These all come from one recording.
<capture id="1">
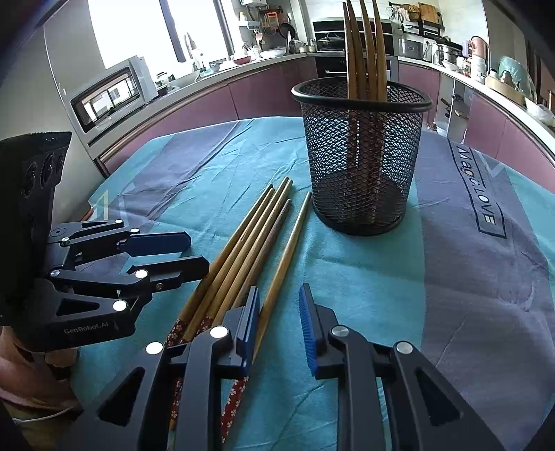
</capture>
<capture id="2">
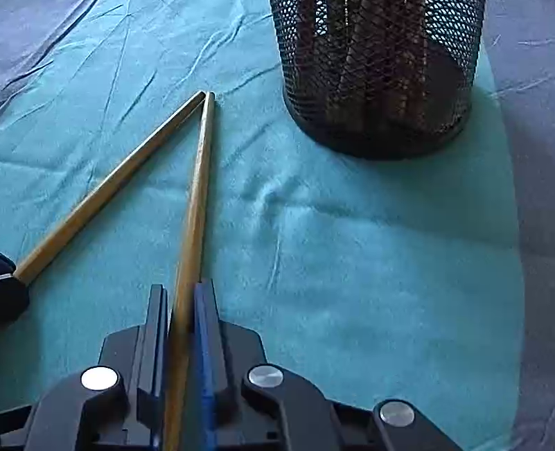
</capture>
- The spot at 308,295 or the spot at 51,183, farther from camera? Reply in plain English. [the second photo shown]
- the spot at 51,183
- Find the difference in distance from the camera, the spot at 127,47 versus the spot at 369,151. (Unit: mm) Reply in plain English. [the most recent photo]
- Something like 59 mm.
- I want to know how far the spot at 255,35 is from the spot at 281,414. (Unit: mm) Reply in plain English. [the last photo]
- They're about 180 mm apart.
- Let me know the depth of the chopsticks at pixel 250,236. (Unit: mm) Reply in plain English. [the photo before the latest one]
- That's 156 mm.
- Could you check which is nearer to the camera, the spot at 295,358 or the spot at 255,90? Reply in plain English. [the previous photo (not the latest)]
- That's the spot at 295,358.
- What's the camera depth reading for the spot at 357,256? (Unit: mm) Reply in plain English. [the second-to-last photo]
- I'd say 135 mm.
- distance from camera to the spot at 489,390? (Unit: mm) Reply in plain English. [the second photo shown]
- 102 mm or so.
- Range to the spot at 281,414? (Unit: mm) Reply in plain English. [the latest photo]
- It's about 72 mm away.
